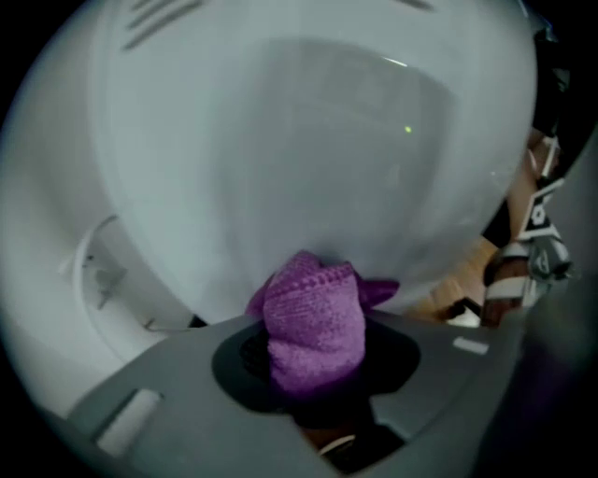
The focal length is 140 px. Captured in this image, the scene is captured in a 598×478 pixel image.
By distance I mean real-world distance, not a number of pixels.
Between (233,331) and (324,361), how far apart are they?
0.180 ft

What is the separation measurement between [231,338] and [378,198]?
12.9 centimetres

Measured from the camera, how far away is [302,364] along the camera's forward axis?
2.52 inches

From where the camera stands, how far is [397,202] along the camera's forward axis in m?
0.092

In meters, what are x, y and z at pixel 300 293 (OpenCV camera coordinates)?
(-0.003, 0.032, 0.076)

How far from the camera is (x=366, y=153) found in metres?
0.080

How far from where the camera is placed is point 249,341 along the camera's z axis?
0.069m

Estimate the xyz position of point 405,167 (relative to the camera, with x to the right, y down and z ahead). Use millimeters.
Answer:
(70, -49, 80)

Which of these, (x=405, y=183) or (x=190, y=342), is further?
(x=405, y=183)

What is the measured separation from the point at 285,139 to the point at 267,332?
0.426 ft

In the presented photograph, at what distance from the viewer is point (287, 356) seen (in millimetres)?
68

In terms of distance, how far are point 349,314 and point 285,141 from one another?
0.115 m

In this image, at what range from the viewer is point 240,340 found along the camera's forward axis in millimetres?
64

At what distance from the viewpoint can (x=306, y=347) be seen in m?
0.068

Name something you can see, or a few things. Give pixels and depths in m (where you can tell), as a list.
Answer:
- bunched purple knitted cloth (313, 317): 0.071 m
- water dispenser (300, 140)

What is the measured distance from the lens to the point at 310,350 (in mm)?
67

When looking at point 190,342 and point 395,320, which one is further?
point 395,320
